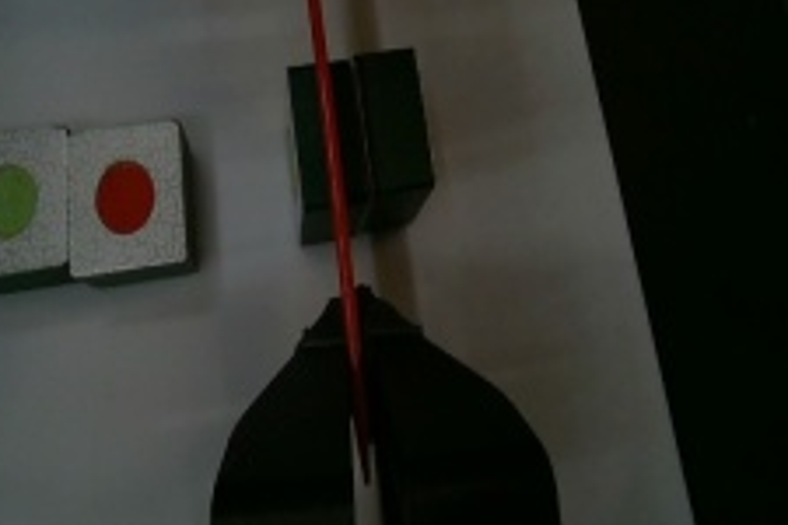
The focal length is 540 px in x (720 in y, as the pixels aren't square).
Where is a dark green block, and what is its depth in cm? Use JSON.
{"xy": [394, 117], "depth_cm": 15.7}
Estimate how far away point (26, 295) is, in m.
0.181
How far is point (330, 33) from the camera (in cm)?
20.2
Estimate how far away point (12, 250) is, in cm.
16.3
